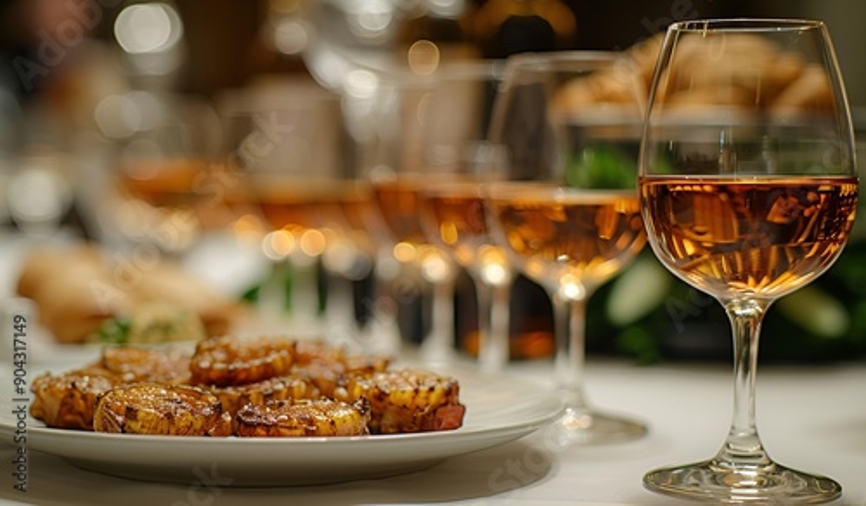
(1) I'd like to know the width of the blurred wine glass seen at (568, 201).
Solution: I'd put it at 0.069 m.
(2) To pick up the wine glass seen at (747, 207), how wide is it across?
Solution: Approximately 0.081 m.
(3) I'd like to know which is nearer the camera: the wine glass seen at (747, 207) or the blurred wine glass seen at (568, 201).
Solution: Closer: the wine glass
(4) Size comparison between the wine glass stem seen at (745, 387) and the wine glass seen at (747, 207), please. Which is bigger?
Solution: The wine glass, at its longest.
(5) Guess the length of the blurred wine glass seen at (568, 201).
Solution: That's around 0.185 m.
